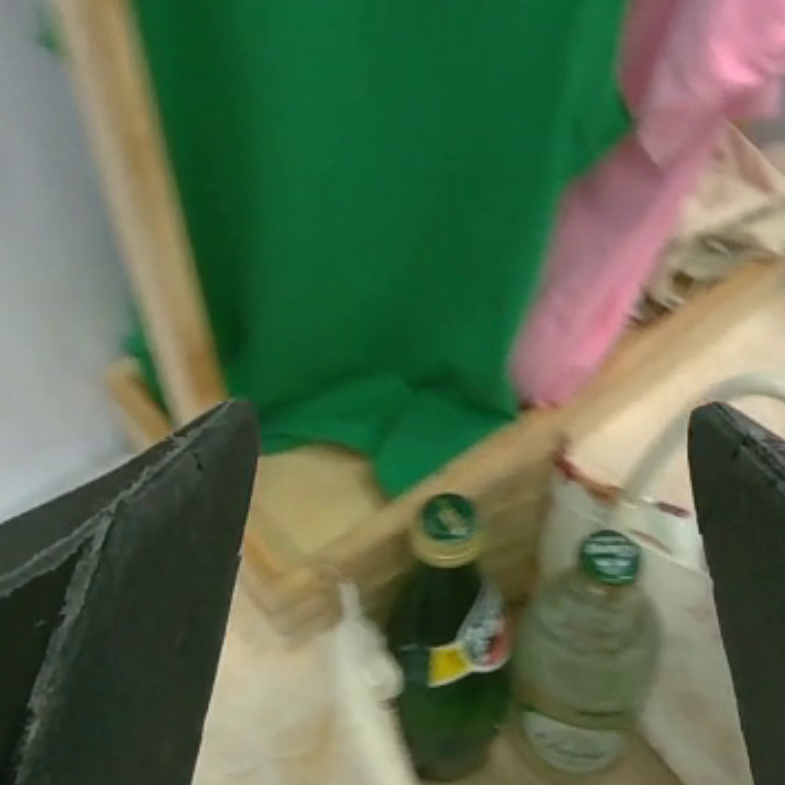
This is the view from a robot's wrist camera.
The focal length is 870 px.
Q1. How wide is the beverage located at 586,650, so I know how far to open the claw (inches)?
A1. 2.3 in

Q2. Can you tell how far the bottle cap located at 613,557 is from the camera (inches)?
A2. 13.9 in

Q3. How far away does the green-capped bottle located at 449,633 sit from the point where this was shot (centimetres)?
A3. 36.9 cm

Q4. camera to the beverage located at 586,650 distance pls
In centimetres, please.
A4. 37.0 cm

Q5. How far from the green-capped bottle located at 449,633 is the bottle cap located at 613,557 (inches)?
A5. 3.1 in

